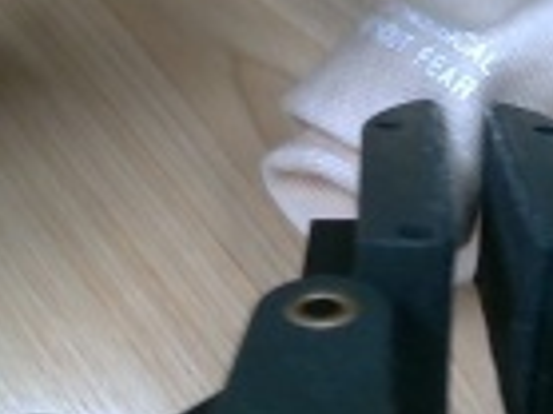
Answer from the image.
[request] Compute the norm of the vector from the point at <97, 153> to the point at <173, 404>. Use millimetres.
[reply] Roughly 50 millimeters
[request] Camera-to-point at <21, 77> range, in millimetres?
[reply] Roughly 174 millimeters
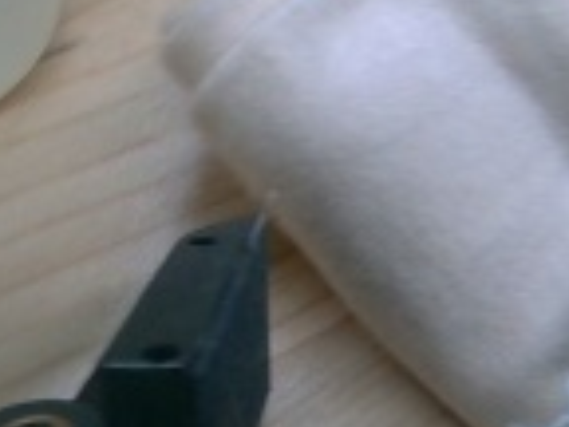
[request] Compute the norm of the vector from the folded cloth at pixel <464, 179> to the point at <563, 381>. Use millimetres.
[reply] Roughly 27 millimeters
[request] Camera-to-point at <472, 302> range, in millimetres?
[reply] Roughly 102 millimeters
